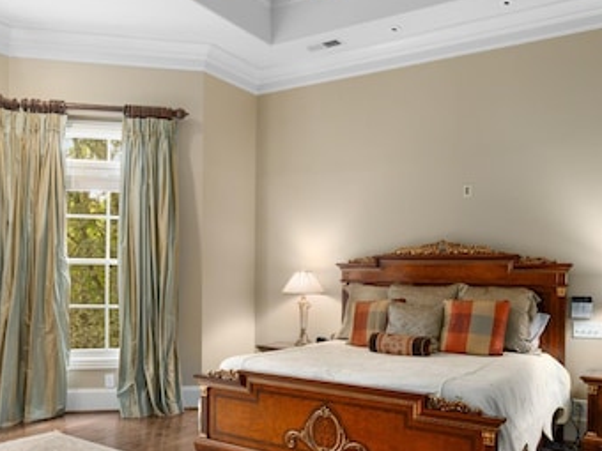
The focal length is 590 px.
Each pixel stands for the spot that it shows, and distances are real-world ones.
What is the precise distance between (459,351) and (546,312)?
2.62 ft

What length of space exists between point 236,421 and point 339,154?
2.88m

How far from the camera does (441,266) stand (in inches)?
194

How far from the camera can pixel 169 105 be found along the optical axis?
5456mm

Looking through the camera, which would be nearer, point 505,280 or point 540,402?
point 540,402

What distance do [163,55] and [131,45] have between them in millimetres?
289

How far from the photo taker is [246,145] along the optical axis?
605 centimetres

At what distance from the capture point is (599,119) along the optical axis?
4568 mm

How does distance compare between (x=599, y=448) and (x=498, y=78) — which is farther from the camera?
(x=498, y=78)

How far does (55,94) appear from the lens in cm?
516

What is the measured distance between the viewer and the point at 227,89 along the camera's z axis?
19.1ft

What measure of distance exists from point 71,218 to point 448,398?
376 cm

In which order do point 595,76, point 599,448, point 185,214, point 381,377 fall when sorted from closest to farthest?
point 381,377 → point 599,448 → point 595,76 → point 185,214

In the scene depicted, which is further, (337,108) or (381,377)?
(337,108)

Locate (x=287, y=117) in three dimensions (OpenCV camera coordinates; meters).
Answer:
(-0.15, -1.06, 6.01)

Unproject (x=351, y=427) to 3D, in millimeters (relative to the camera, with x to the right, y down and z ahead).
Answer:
(282, 1141, 3239)

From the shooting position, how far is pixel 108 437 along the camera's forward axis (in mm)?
4241

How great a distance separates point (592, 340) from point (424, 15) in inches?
108

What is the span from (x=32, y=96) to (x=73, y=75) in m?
0.40

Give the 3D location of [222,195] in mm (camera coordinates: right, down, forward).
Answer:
(-767, -276, 5681)

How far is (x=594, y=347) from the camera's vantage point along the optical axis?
4389mm

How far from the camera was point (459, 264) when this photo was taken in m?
4.86

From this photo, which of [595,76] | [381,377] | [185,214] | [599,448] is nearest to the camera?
[381,377]
